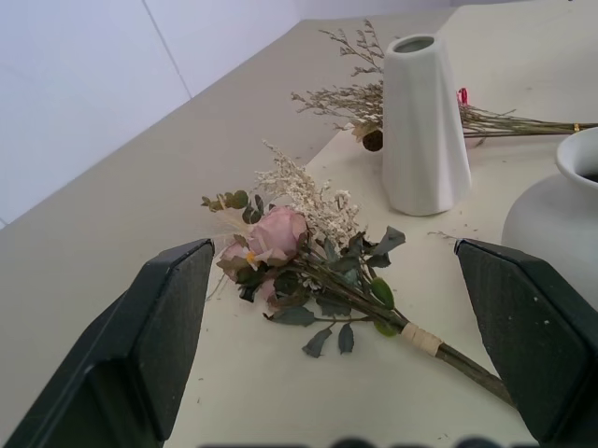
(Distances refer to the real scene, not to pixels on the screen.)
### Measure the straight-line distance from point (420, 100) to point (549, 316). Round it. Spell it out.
twenty-four centimetres

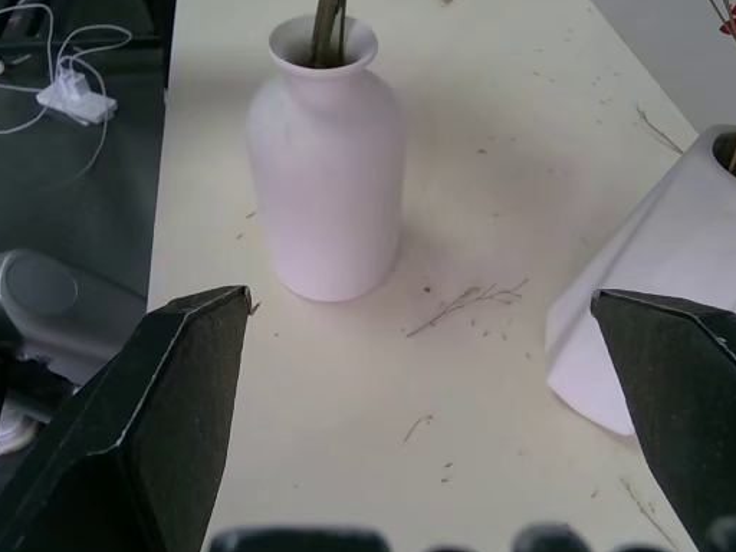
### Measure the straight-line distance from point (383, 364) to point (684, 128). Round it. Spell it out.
thirty-three centimetres

